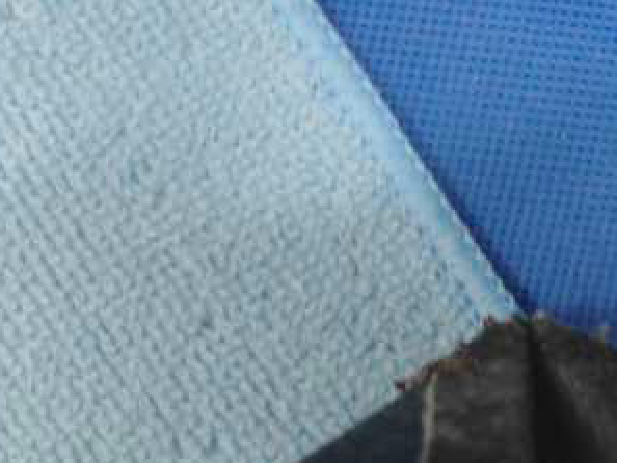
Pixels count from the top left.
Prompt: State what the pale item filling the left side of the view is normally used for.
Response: It looks like a cleaning cloth or towel, normally used for wiping or drying things.

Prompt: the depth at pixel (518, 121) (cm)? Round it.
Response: 17

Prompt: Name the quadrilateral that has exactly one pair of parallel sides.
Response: A trapezoid (trapezium)

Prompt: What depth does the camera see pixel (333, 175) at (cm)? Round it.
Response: 16

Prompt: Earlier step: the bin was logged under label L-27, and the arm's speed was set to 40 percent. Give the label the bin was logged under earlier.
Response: L-27

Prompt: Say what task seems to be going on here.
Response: The gripper seems to be handling a light blue cloth by its corner, perhaps to move or fold it.

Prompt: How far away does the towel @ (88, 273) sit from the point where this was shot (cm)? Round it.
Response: 15

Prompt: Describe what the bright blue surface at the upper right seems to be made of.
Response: It seems to be a woven or textured synthetic fabric with a fine grid pattern.

